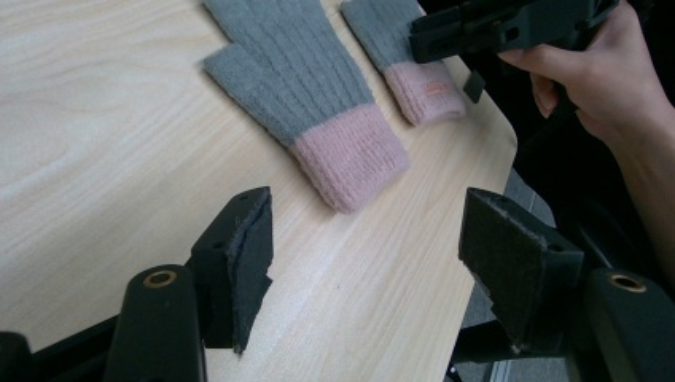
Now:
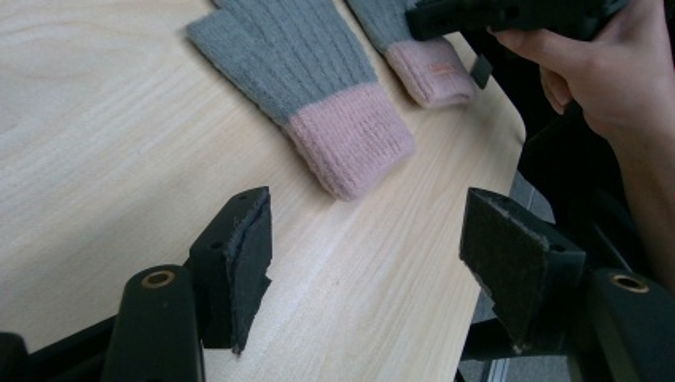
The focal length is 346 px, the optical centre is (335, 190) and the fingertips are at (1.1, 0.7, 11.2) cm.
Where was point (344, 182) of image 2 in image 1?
[344, 197]
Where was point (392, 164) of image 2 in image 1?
[387, 179]
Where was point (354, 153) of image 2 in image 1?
[352, 171]
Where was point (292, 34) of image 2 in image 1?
[296, 62]
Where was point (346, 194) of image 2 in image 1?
[345, 208]
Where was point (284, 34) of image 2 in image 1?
[289, 62]
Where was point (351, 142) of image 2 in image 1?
[349, 160]
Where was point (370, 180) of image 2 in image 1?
[367, 195]
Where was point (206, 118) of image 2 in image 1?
[221, 141]
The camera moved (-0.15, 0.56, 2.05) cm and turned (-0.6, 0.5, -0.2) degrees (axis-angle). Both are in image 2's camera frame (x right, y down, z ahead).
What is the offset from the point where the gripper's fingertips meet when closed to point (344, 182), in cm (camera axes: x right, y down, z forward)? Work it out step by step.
In image 1: (344, 197)
Lens distortion: small, but the shift is too small to rely on once the turn is undone
Estimated depth: about 17.2 cm
Right of the camera = (x - centre x) * depth / focal length = (344 - 335) * 17.2 / 346 = 0.4 cm
Down from the camera = (y - centre y) * depth / focal length = (182 - 190) * 17.2 / 346 = -0.4 cm
From the fingertips = (right, down, depth) - fingertips = (0.4, -0.4, 17.2) - (1.1, 0.7, 11.2) = (-0.7, -1.1, 6.0) cm
Between the fingers? no
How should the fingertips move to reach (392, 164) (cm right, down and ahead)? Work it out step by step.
In image 1: (387, 179)
Lens distortion: small
With the camera's turn undone = (387, 179) rotated by (0.6, -0.5, 0.2) degrees = (384, 176)
Disparity in y = 176 - 164 = 12 px
Pixels from centre = 176 - 190 = -14 px
Depth = (focal length * move down - pixels from centre * move ahead) / disparity = (346 * 0.56 - (-14) * 2.05) / 12 = (193.76 - (-28.7)) / 12 = 222.46 / 12 = 18.5 cm
Right of the camera = (x - centre x) * depth / focal length = (392 - 335) * 18.5 / 346 = 3.0 cm
Down from the camera = (y - centre y) * depth / focal length = (164 - 190) * 18.5 / 346 = -1.4 cm
From the fingertips = (right, down, depth) - fingertips = (3.0, -1.4, 18.5) - (1.1, 0.7, 11.2) = (1.9, -2.1, 7.3) cm
Between the fingers? no
